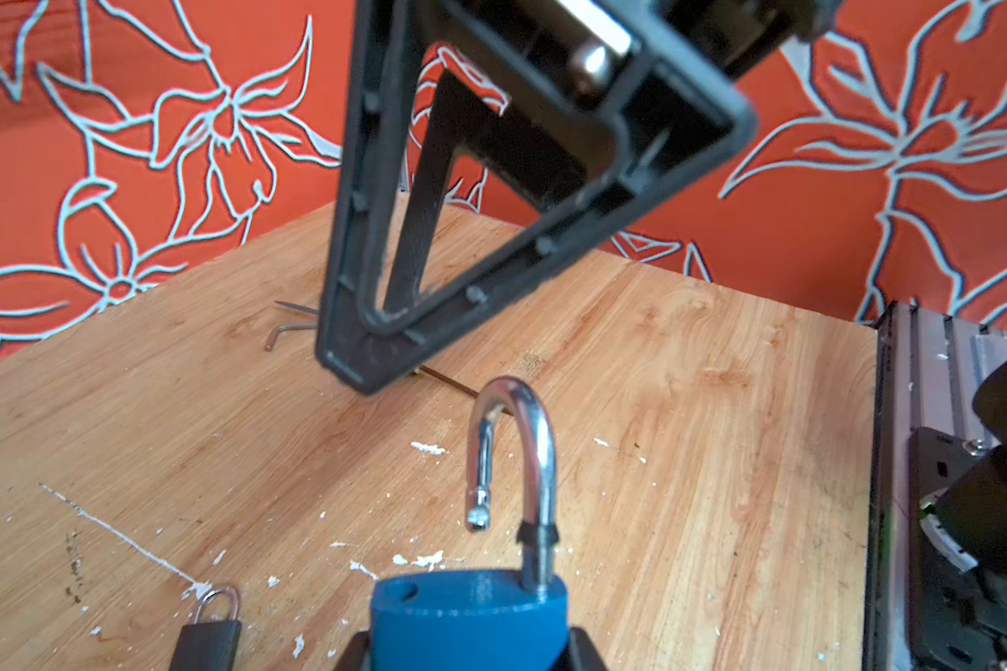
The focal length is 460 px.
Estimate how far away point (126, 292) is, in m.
0.547
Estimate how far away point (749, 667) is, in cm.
25.8
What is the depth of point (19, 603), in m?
0.286
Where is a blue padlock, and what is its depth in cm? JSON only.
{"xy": [470, 630], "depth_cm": 8.1}
